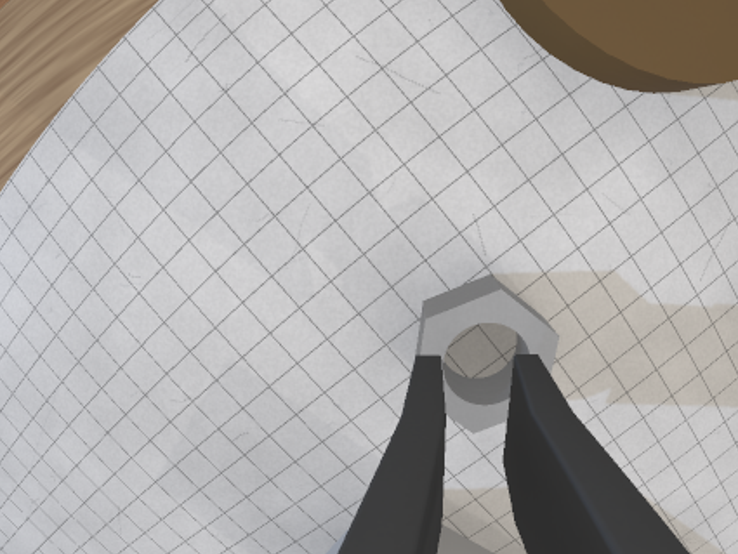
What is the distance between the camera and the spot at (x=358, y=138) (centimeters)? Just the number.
10.5
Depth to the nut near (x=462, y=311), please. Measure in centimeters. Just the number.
9.7
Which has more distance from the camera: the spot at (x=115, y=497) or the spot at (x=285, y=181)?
spot at (x=115, y=497)
